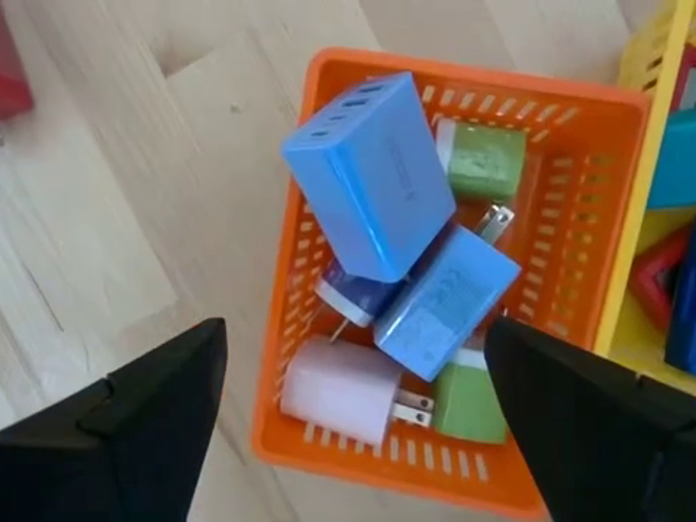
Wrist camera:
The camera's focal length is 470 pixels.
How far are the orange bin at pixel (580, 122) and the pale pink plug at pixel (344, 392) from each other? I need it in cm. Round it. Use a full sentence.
As the crow flies, the orange bin at pixel (580, 122) to the pale pink plug at pixel (344, 392) is 13 cm.
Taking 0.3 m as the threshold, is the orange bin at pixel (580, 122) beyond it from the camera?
Nope
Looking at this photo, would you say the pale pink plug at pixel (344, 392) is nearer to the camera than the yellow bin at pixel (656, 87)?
Nope
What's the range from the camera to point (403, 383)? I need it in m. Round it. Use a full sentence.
Looking through the camera, point (403, 383) is about 0.20 m away.
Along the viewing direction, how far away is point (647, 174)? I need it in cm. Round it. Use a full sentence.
Seen from the camera, point (647, 174) lies at a depth of 15 cm.
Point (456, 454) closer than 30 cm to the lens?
Yep
